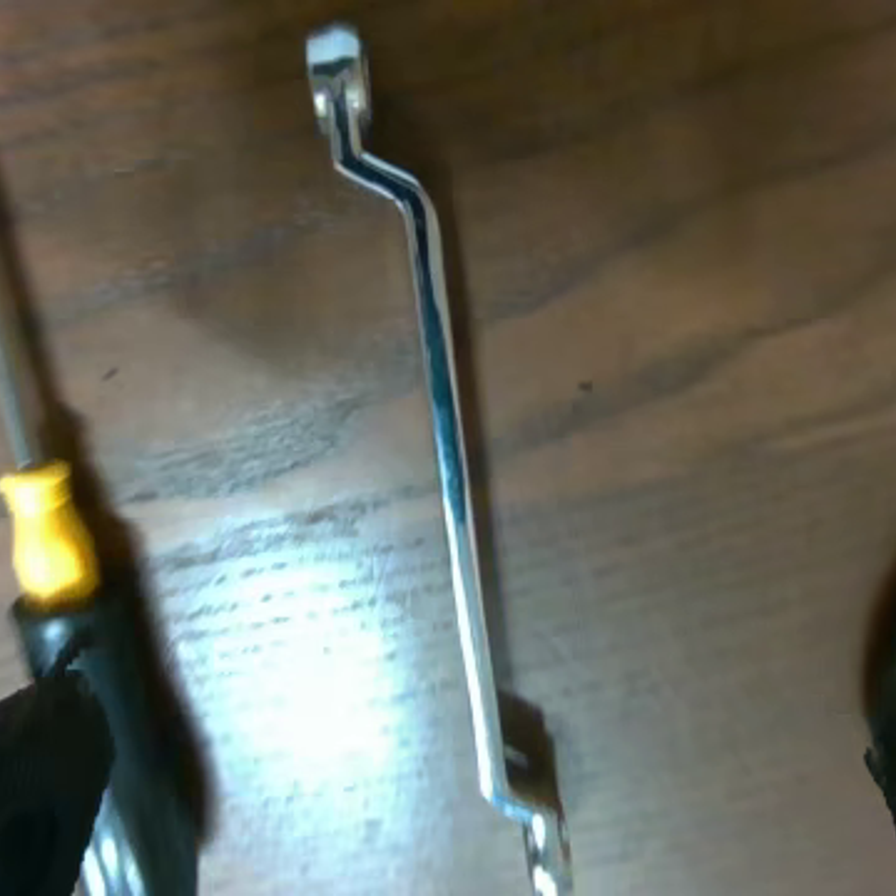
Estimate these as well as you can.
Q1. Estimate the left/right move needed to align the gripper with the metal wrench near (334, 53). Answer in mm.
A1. left: 22 millimeters

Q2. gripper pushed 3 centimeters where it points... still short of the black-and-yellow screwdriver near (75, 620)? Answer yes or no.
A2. yes

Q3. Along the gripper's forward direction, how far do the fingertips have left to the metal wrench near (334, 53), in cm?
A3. 5.5 centimeters

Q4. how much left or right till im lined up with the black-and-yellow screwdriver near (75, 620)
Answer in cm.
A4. left: 7.0 centimeters

